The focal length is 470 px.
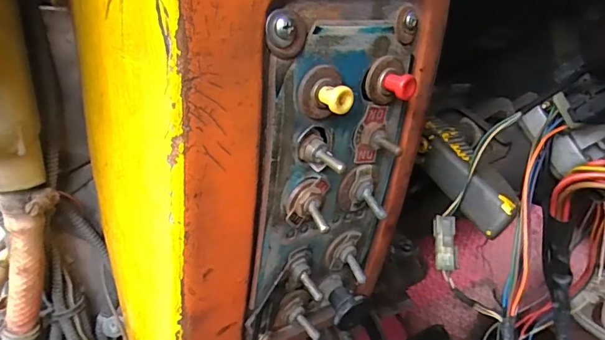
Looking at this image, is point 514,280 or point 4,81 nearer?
point 4,81

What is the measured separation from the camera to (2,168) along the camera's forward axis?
25.2cm

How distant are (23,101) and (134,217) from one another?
0.346 feet

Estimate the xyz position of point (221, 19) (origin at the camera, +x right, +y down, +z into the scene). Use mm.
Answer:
(-31, -57, 178)

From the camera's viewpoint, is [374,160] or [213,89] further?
[374,160]

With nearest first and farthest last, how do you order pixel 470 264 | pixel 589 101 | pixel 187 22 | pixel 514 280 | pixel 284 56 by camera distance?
1. pixel 187 22
2. pixel 284 56
3. pixel 589 101
4. pixel 514 280
5. pixel 470 264

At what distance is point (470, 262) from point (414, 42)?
2.888 ft

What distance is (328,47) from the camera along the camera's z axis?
0.713 ft

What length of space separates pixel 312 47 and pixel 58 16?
175 mm

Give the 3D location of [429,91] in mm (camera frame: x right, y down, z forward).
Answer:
(74, -46, 271)

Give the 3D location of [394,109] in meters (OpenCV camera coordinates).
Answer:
(0.052, -0.034, 0.261)

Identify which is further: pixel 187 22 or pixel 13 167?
pixel 13 167

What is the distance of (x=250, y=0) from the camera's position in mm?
183

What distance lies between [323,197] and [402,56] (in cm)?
8.6

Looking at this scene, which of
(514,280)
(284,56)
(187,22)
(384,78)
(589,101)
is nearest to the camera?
(187,22)

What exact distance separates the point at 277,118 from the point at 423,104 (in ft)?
0.33

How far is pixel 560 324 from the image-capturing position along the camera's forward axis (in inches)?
14.47

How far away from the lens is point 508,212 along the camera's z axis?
0.29 metres

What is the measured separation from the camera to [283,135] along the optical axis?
22.2 cm

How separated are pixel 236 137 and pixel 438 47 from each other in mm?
131

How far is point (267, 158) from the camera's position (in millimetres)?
223

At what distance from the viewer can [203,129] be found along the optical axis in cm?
19.1

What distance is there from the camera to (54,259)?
31.0 cm
